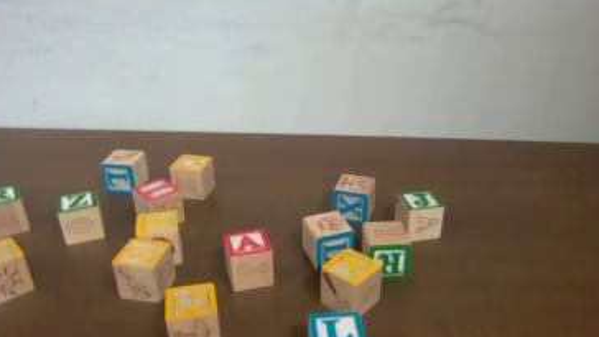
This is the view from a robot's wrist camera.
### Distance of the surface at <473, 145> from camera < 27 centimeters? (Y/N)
N

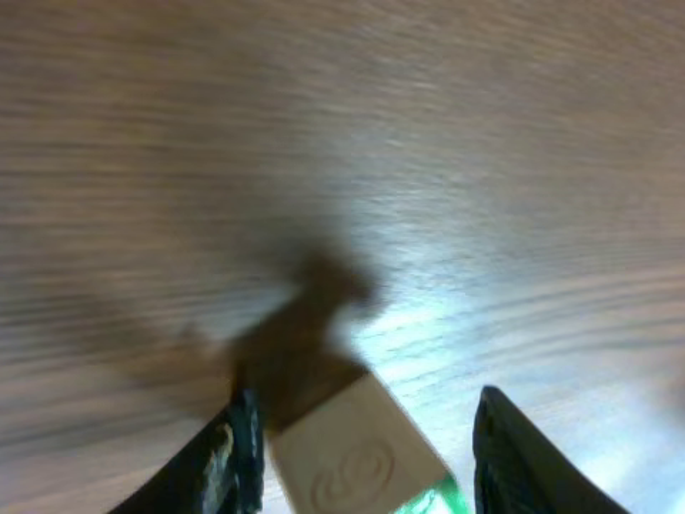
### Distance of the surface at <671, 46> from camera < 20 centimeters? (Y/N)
Y

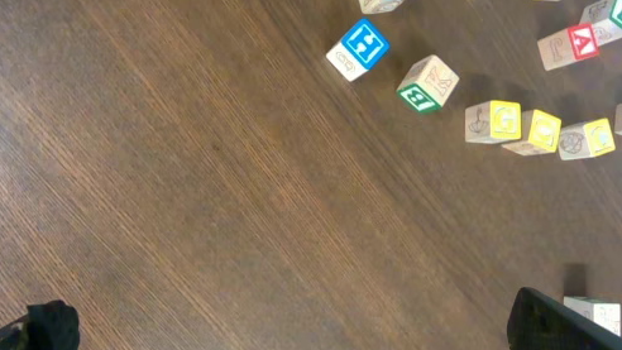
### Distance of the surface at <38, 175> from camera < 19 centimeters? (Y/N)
N

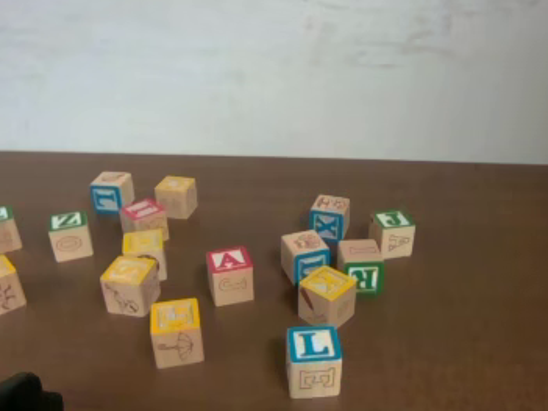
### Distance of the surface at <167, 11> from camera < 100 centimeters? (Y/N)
Y

